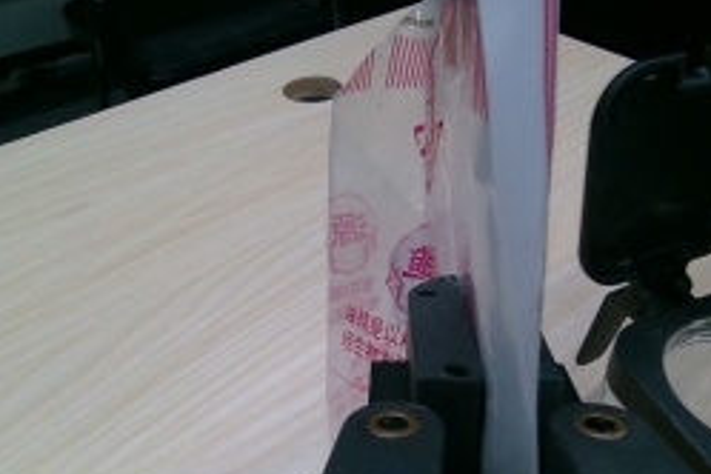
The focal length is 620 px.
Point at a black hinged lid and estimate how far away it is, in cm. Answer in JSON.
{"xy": [683, 115], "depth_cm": 19.3}
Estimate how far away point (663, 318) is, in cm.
21.8
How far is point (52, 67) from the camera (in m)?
1.621
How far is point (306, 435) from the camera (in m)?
0.280
